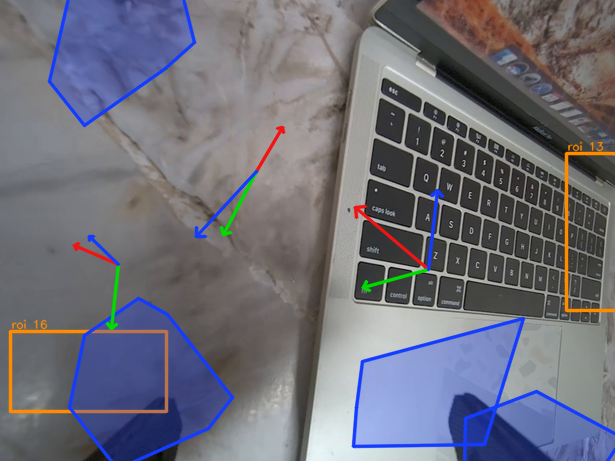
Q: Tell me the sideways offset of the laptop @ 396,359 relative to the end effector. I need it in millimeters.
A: 41 millimeters to the right
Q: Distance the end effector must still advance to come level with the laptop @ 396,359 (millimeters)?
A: 42 millimeters
